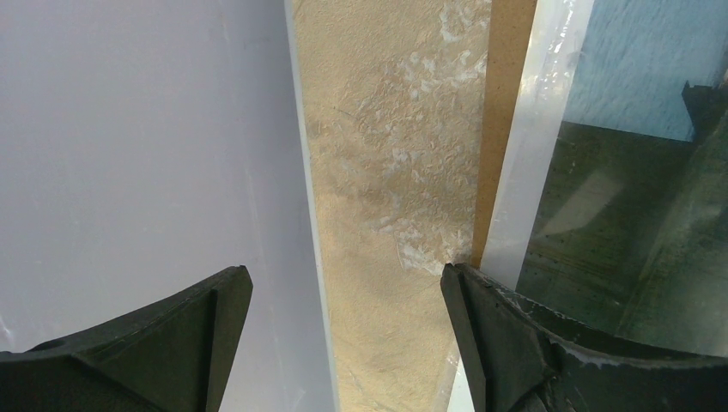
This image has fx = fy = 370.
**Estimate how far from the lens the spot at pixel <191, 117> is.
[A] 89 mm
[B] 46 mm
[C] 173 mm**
[C] 173 mm

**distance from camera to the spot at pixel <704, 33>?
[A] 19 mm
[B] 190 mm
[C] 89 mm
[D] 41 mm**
[C] 89 mm

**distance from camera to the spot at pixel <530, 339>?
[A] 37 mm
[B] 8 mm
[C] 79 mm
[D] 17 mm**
[C] 79 mm

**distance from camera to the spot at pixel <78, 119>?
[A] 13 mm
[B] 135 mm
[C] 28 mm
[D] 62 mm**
[B] 135 mm

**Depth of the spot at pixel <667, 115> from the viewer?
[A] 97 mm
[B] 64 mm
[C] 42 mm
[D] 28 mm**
[A] 97 mm

